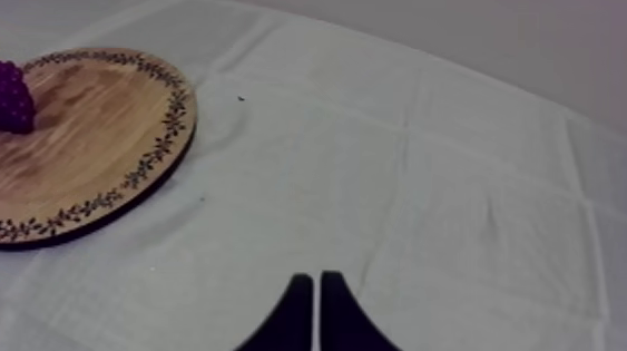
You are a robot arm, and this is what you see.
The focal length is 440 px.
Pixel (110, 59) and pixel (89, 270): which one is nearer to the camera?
pixel (89, 270)

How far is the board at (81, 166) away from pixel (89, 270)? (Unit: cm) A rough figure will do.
roughly 10 cm

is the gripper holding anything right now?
no, nothing visible in it

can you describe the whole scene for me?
a surface covered with a creased white cloth fills most of the view, with the dark tips of a gripper at the bottom edge. on the left there's a round wooden board with a dark leafy border, and a bumpy purple thing that looks like a bunch of grapes sits on it, partly cut off. a plain greyish area is visible beyond the cloth at the top right.

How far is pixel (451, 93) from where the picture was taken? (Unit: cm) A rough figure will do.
roughly 52 cm

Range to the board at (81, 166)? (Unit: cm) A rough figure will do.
roughly 32 cm

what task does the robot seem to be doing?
not clear, maybe picking or placing the purple item

